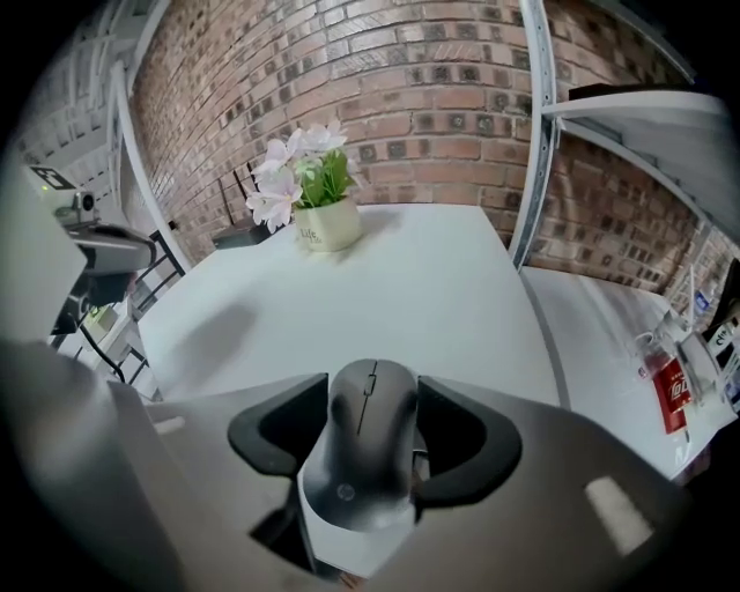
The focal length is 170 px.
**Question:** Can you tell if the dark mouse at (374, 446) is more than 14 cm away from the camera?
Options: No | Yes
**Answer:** No

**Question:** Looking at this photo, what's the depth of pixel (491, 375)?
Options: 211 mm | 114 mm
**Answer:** 114 mm

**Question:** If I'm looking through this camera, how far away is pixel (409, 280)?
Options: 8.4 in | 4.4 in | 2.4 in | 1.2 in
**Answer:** 8.4 in

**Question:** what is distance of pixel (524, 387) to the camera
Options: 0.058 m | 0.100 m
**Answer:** 0.100 m

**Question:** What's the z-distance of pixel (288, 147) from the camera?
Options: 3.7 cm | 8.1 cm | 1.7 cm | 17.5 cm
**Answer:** 17.5 cm

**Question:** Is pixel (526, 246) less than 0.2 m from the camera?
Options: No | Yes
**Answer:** No

